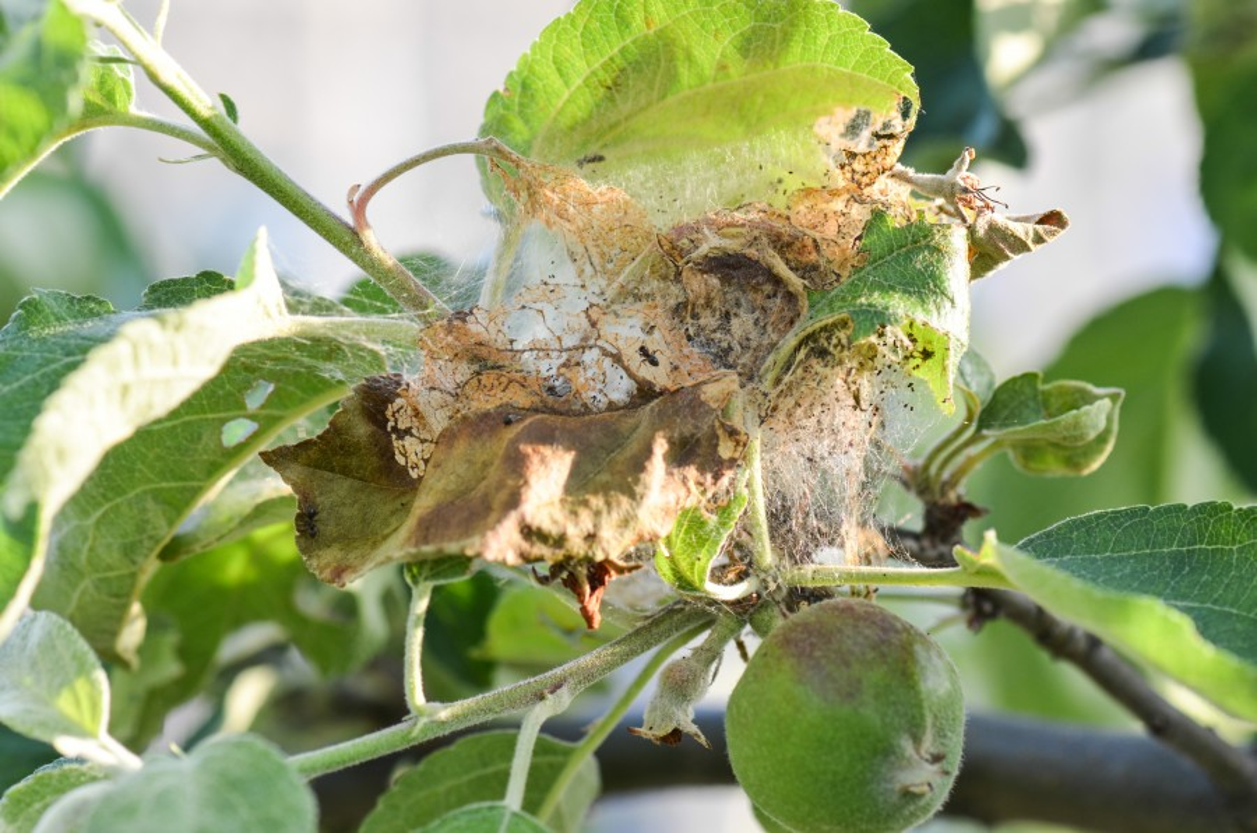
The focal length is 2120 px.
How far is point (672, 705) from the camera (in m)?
0.265
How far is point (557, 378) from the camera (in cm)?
27.2
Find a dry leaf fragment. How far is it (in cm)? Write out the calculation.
Position in the image: (506, 482)
Endpoints: (300, 503), (740, 457)
Span in pixels = sqrt((740 - 300)**2 + (503 - 457)**2) = 442 px
Real span ~ 5.3 cm
Depth = focal length * real span / span in pixels = 2120 * 5.3 / 442 = 25.4 cm
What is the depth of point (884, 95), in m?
0.282
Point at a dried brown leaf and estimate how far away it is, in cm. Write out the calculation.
Position in the image: (1010, 238)
Endpoints: (969, 253), (1067, 217)
Span in pixels = sqrt((1067 - 969)**2 + (253 - 217)**2) = 104 px
Real span ~ 1.3 cm
Depth = focal length * real span / span in pixels = 2120 * 1.3 / 104 = 26.5 cm
